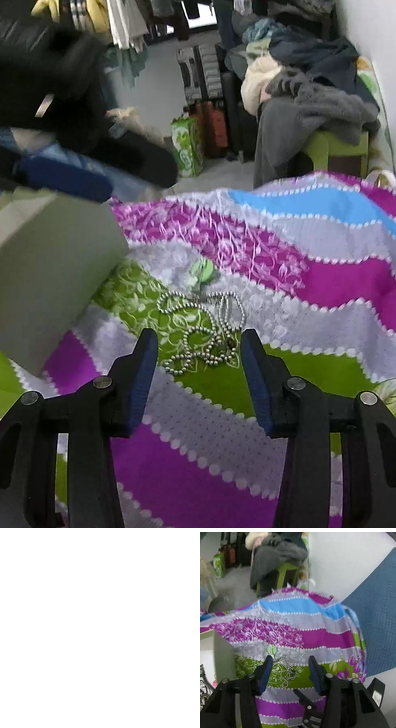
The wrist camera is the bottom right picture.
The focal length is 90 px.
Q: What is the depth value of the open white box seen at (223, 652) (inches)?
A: 4.7
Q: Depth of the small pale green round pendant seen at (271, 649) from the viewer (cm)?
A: 22.2
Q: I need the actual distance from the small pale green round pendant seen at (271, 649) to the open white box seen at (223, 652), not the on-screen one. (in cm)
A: 12.0
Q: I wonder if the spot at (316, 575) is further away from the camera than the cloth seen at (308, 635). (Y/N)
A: Y.
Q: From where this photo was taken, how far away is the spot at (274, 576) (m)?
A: 0.657
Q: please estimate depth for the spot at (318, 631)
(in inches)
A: 11.7
